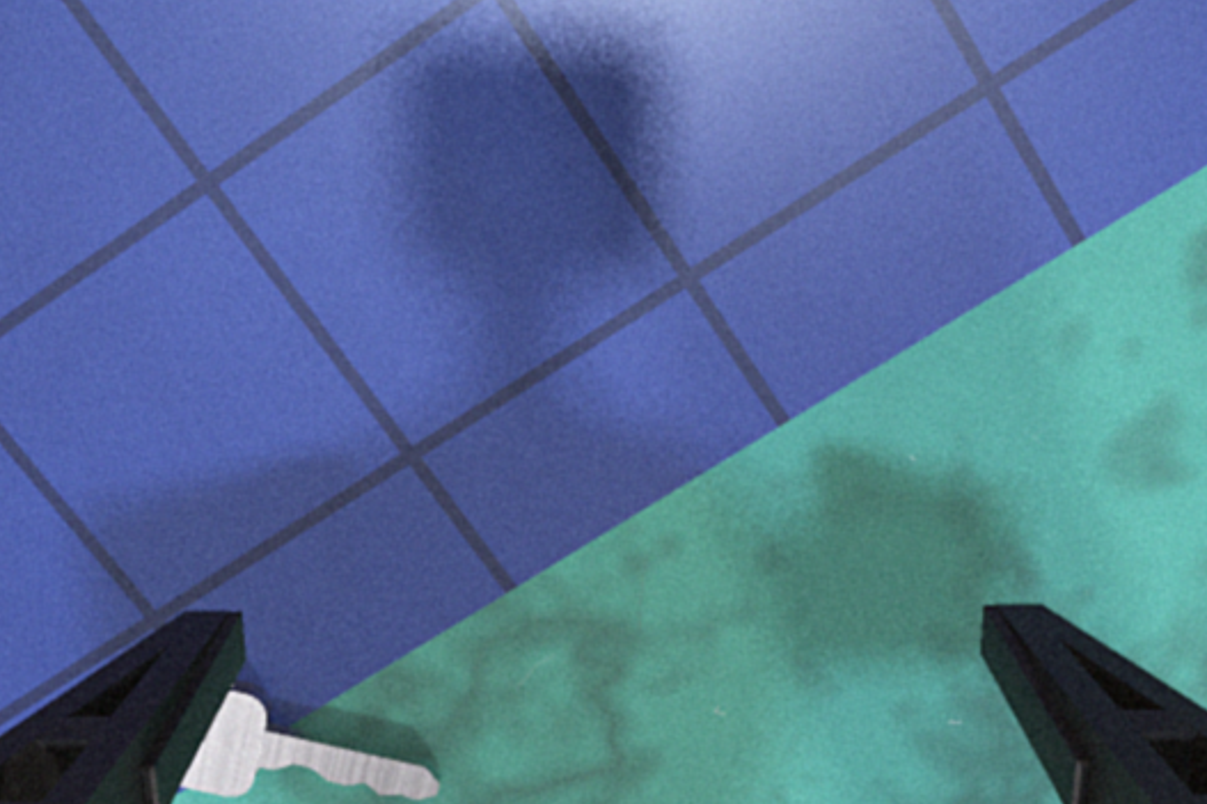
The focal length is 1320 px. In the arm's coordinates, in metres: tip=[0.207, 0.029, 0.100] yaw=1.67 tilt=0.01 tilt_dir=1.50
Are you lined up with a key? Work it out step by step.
Key: at (285, 745)
Going straight down, the gripper lands at: (604, 363)
Error right in the picture ≈ -0.054 m
Error up in the picture ≈ -0.065 m
Picture right, in the arm's axes = (cos(yaw), sin(yaw)) = (cos(1.67), sin(1.67)) = (-0.099, 0.995)
Picture up, in the arm's axes = (-sin(yaw), cos(yaw)) = (-0.995, -0.099)
Move = error right × picture right + error up × picture up = -0.054 × (-0.099, 0.995) + (-0.065) × (-0.995, -0.099) = (0.070, -0.047) m
Goal = tip + move = (0.207, 0.029) + (0.070, -0.047) = (0.277, -0.018) m
Distance to move = √(0.070² + (-0.047)²) = 0.084 m
Lined up (within 0.02 m)? 0.084 ≥ 0.02, so no
